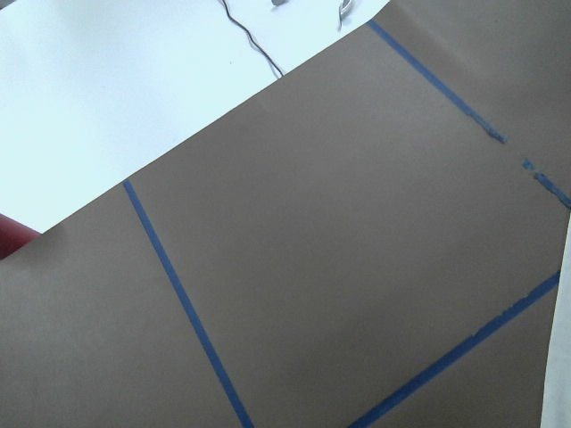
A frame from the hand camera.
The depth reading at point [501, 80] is 51.1 centimetres.
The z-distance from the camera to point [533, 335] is 39.6 centimetres.
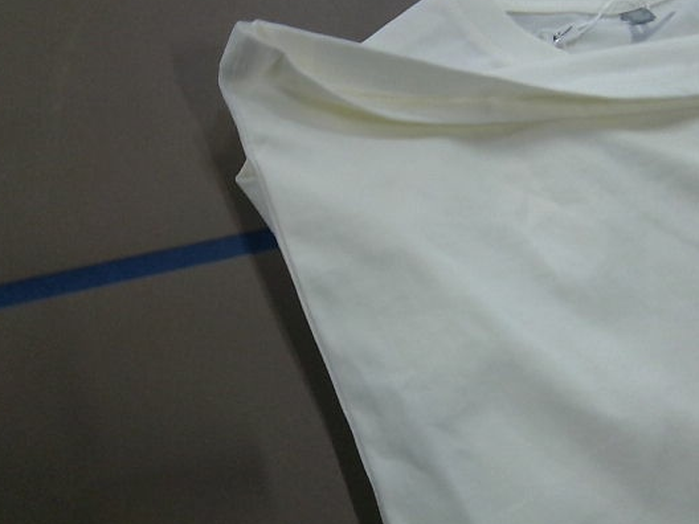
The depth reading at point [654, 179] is 30.2 centimetres.
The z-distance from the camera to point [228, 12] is 29.6 centimetres.
